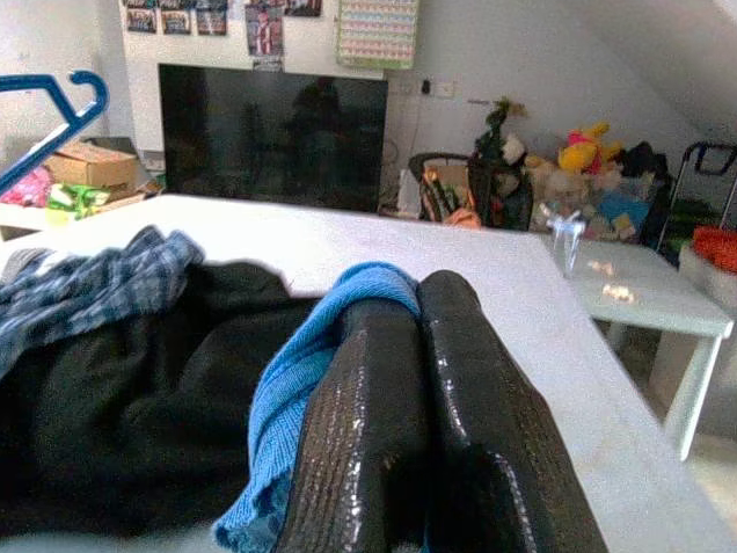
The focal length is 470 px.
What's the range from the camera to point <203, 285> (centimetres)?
36.4 centimetres

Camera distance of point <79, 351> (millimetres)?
281 millimetres

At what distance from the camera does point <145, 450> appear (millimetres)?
240 millimetres

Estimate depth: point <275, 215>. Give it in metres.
0.893 metres

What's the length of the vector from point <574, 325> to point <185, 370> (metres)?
0.436 metres

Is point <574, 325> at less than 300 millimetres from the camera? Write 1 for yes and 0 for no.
0

